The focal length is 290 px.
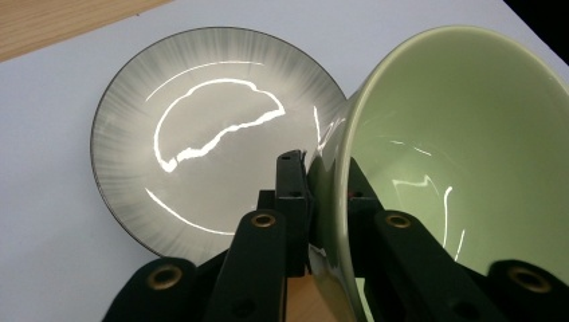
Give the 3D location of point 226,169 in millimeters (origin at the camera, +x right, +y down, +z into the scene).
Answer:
(-43, 6, 215)

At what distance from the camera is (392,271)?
0.199ft

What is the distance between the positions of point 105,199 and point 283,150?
0.407ft

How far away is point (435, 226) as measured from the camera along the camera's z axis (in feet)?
0.54

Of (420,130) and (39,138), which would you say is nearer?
(420,130)

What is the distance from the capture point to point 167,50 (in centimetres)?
21.3

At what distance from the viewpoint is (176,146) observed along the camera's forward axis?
0.694 ft

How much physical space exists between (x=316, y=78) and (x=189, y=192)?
0.435 feet

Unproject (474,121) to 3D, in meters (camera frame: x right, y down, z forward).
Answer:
(0.098, -0.021, 0.149)

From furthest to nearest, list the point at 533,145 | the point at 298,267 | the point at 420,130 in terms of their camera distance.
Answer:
the point at 420,130 > the point at 533,145 > the point at 298,267

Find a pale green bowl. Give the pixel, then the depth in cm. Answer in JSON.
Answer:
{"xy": [471, 167], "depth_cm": 16.3}

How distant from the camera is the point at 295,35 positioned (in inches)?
10.93

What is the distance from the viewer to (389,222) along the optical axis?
0.232 feet

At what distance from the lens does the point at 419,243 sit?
63 mm

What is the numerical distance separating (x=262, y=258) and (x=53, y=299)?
0.615ft

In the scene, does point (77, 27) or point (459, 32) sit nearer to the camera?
point (459, 32)

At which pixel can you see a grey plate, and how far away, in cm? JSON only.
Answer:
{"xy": [203, 134], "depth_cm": 21.9}

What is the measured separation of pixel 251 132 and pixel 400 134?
0.368ft

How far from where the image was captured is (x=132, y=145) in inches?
7.82
